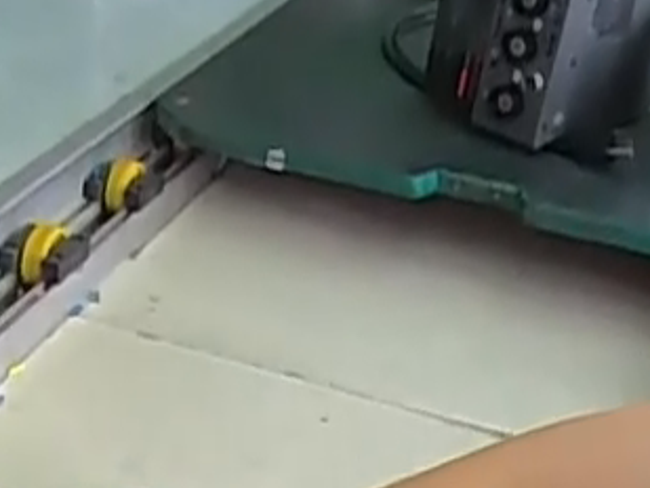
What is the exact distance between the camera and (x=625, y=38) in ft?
4.254

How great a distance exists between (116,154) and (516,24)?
38.2 centimetres

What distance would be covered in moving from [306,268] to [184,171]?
0.201 metres

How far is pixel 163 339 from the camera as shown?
0.979 metres

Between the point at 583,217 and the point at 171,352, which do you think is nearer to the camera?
the point at 171,352

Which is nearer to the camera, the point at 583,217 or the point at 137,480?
the point at 137,480

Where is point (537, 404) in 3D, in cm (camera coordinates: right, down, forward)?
(16.0, 12.1, 100.8)

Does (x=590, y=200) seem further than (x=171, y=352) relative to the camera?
Yes

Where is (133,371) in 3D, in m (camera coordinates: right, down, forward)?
(-0.138, 0.092, 0.955)

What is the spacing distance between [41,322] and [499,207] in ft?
1.347

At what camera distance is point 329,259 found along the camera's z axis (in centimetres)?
104.4

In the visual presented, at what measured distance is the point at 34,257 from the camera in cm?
99.1

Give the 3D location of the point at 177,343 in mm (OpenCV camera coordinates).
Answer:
(-109, 74, 982)

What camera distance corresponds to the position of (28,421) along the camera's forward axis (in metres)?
0.886

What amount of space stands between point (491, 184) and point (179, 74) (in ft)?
1.259

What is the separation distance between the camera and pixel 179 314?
3.252ft

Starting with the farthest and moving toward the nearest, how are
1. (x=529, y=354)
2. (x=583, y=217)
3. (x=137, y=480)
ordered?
(x=583, y=217) → (x=529, y=354) → (x=137, y=480)

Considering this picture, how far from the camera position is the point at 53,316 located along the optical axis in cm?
96.6

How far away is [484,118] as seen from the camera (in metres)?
1.263

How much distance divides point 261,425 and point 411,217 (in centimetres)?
28.5

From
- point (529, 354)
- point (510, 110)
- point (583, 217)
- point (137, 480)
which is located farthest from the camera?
point (510, 110)

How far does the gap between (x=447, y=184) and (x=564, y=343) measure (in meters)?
0.216

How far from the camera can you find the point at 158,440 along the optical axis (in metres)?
0.921
